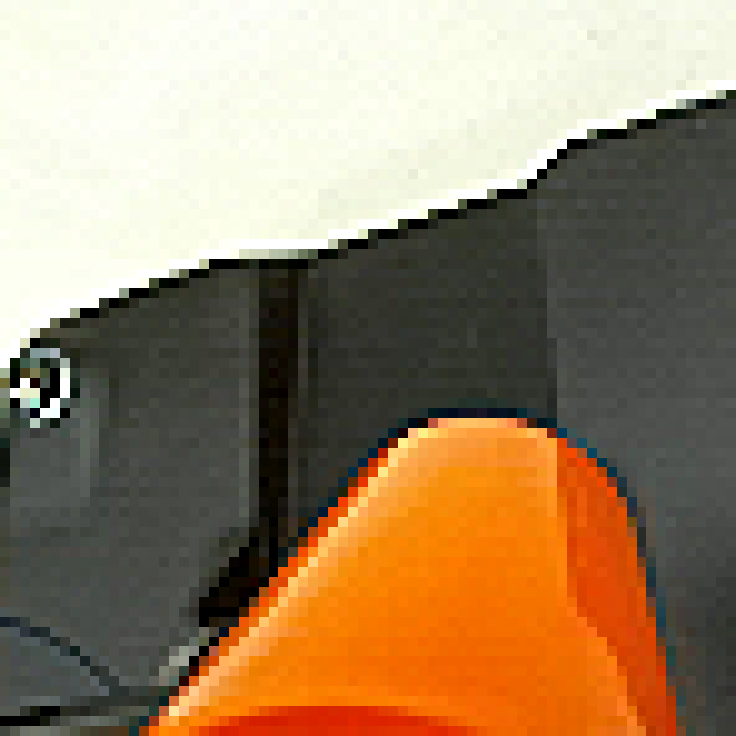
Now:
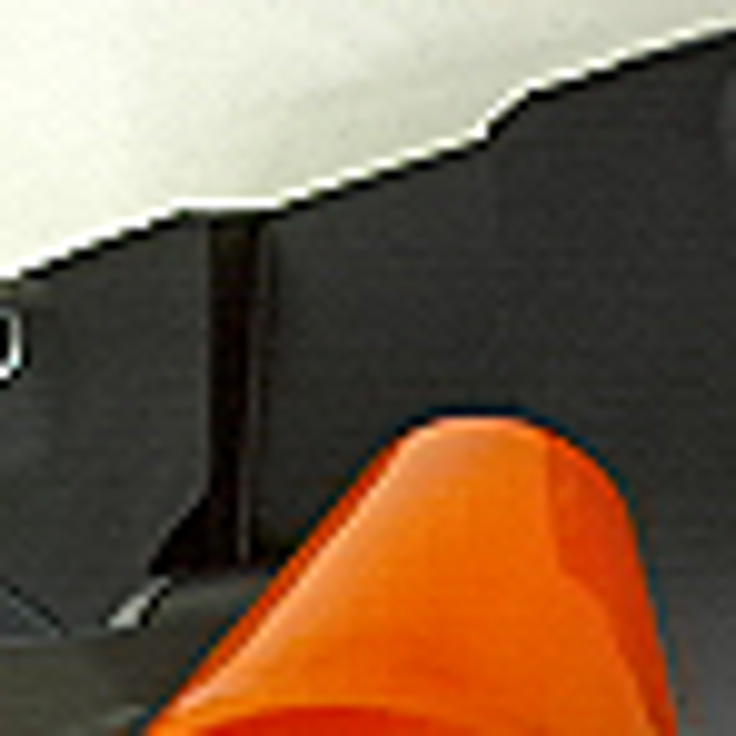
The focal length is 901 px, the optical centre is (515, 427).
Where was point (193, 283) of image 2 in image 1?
[239, 323]
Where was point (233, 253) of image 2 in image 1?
[281, 293]
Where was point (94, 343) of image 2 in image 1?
[141, 382]
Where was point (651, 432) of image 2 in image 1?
[703, 483]
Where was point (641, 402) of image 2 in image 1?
[693, 452]
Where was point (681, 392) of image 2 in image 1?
[734, 443]
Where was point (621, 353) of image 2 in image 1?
[672, 401]
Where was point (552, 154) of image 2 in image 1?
[600, 200]
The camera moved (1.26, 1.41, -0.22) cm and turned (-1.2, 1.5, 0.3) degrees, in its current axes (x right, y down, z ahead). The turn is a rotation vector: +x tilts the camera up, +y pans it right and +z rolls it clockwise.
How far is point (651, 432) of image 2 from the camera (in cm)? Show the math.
Same point in image 1: (703, 483)
Lens distortion: small
Corrected for the turn = (703, 483) rotated by (1.2, -1.5, -0.3) degrees = (679, 463)
Parallax in y = 463 − 432 = 31 px
Pixels from centre = 463 − 427 = 36 px
Depth = (focal length × move down − pixels from centre × move ahead) / parallax = (901 × 1.41 − 36 × (-0.22)) / 31 = (1270.41 − (-7.92)) / 31 = 1278.33 / 31 = 41.2 cm
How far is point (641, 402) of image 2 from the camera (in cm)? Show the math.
Same point in image 1: (693, 452)
Lens distortion: small
Corrected for the turn = (693, 452) rotated by (1.2, -1.5, -0.3) degrees = (669, 432)
Parallax in y = 432 − 402 = 30 px
Pixels from centre = 432 − 427 = 5 px
Depth = (focal length × move down − pixels from centre × move ahead) / parallax = (901 × 1.41 − 5 × (-0.22)) / 30 = (1270.41 − (-1.1)) / 30 = 1271.51 / 30 = 42.4 cm
